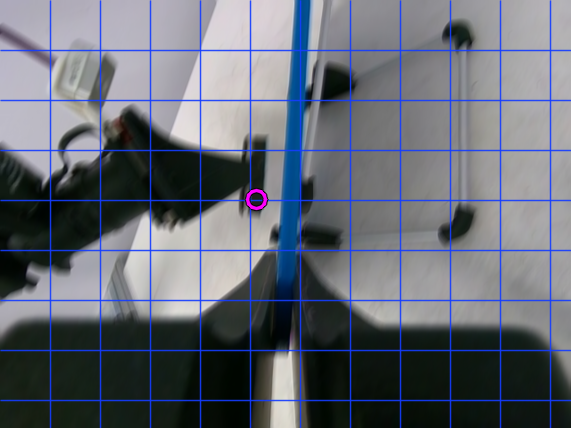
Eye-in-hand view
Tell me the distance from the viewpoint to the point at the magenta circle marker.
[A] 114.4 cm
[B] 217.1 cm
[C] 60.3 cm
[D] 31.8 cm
[D] 31.8 cm
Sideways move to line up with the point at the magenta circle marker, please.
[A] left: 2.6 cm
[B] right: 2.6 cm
[A] left: 2.6 cm
